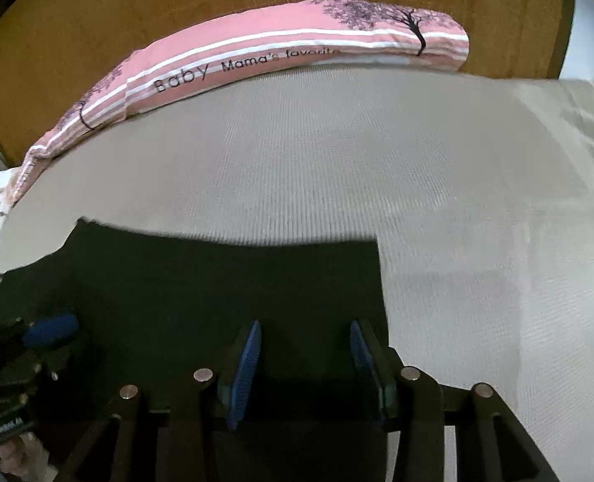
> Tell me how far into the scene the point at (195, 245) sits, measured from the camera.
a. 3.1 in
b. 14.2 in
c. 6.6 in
c
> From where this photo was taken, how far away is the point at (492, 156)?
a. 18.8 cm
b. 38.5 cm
a
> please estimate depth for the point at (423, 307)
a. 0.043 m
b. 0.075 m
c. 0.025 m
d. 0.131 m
d
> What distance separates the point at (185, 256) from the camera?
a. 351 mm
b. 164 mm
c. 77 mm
b
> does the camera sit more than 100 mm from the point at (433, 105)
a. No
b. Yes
b
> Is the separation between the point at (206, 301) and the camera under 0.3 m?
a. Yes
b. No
a
